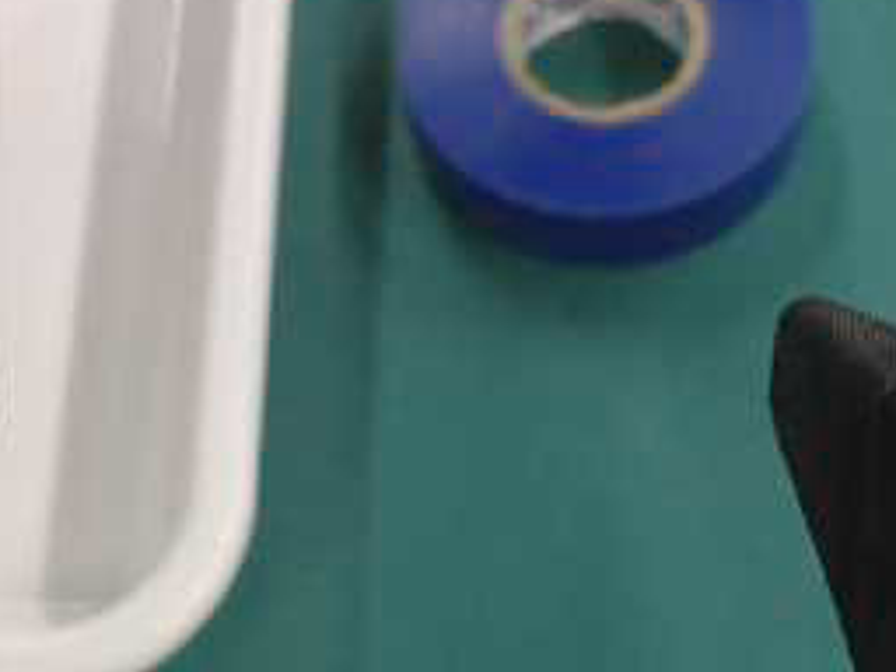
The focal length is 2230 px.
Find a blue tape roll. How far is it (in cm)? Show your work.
Position in the image: (635, 180)
Edge pixels: (400, 64), (810, 64)
Size in pixels = 810 - 400 = 410 px
Physical size ≈ 7.2 cm
Distance = focal length * physical size / size in pixels = 2230 * 7.2 / 410 = 39.2 cm
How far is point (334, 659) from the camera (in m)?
0.367
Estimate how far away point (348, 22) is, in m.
0.427
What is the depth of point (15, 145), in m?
0.419
